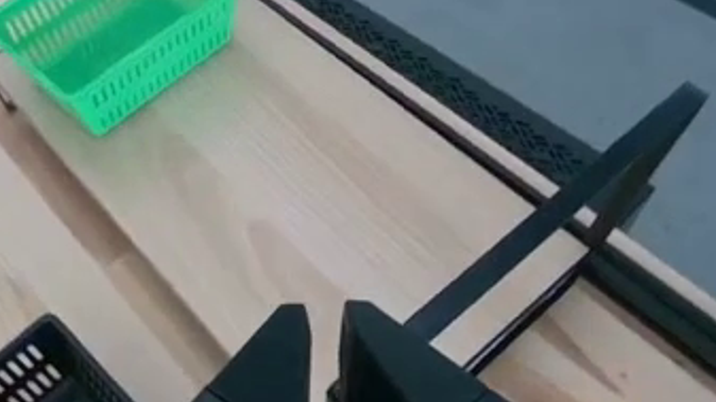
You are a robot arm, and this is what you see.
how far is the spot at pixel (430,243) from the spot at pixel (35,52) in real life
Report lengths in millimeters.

316 millimeters

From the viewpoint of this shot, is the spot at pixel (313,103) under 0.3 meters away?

no

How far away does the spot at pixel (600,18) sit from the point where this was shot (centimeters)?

187.0 centimeters

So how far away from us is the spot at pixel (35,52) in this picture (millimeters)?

478 millimeters

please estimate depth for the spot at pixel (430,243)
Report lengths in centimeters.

42.1 centimeters

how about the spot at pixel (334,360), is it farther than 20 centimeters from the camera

yes

